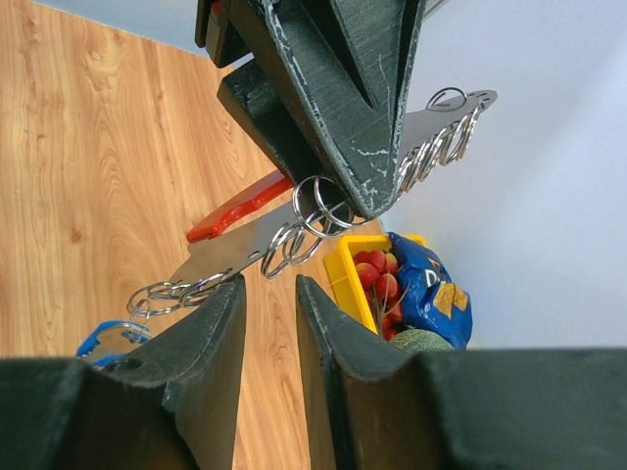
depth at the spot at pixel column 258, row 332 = 56.5 centimetres
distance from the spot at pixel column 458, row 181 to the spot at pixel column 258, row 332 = 47.4 centimetres
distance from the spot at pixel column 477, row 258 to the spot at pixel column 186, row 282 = 69.6 centimetres
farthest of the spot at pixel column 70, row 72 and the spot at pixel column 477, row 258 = the spot at pixel column 477, row 258
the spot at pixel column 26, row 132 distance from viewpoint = 45.3 centimetres
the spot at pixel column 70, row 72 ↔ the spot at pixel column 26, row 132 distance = 12.0 centimetres
